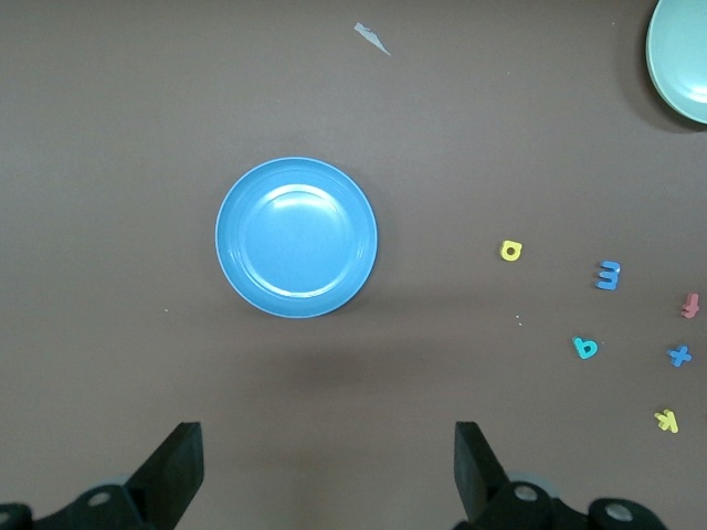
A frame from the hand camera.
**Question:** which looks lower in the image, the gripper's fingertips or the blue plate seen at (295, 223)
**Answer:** the gripper's fingertips

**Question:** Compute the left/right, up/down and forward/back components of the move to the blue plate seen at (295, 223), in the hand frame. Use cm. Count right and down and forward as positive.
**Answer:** [-7, -9, +38]

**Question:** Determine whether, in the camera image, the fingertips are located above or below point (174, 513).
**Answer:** above

